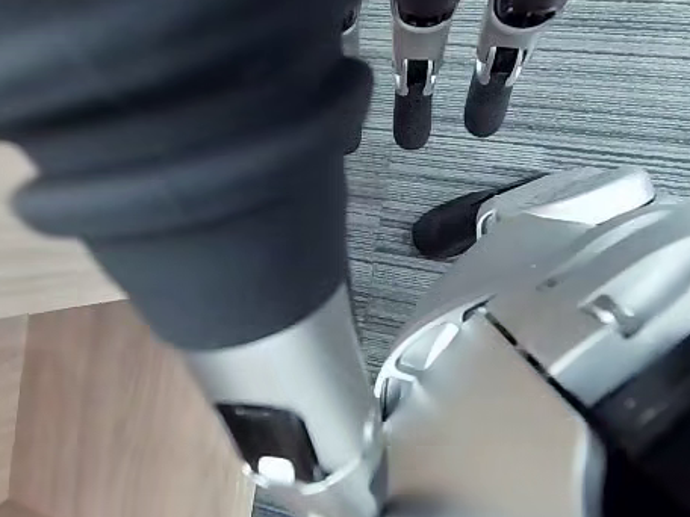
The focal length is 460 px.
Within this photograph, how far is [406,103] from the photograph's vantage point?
174mm

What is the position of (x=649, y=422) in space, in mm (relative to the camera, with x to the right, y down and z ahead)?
(50, 27, 75)

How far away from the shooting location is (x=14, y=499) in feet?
2.136

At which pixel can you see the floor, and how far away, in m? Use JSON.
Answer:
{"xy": [671, 47], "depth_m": 0.498}

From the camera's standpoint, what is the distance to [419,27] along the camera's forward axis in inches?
5.11

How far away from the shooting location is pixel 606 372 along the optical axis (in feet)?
0.260

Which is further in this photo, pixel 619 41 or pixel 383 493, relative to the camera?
pixel 619 41

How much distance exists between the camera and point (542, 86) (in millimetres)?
538

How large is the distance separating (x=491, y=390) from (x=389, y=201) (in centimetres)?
50.8

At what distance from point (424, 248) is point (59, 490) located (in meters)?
0.587

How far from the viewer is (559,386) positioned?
0.267ft

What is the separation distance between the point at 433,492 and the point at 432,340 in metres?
0.032

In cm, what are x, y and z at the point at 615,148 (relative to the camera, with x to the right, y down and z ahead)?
(31.6, -12.9, 52.4)

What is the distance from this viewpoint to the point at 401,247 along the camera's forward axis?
23.04 inches

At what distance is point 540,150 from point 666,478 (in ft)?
1.758

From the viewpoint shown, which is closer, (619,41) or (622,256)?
(622,256)

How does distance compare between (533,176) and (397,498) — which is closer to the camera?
(397,498)

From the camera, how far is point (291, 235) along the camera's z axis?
2.16 inches
